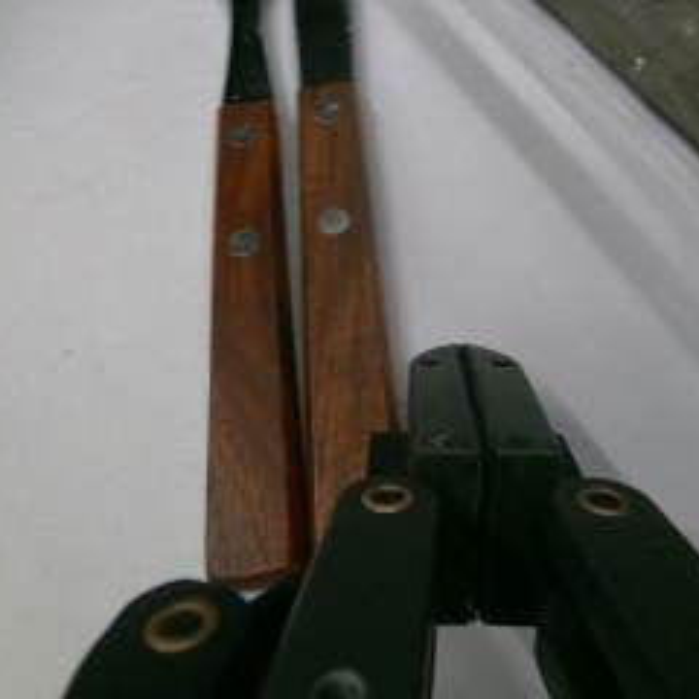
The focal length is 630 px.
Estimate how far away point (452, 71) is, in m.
0.146
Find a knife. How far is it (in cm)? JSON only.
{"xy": [350, 394], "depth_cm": 10.4}
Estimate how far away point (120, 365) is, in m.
0.124
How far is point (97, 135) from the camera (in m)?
0.148
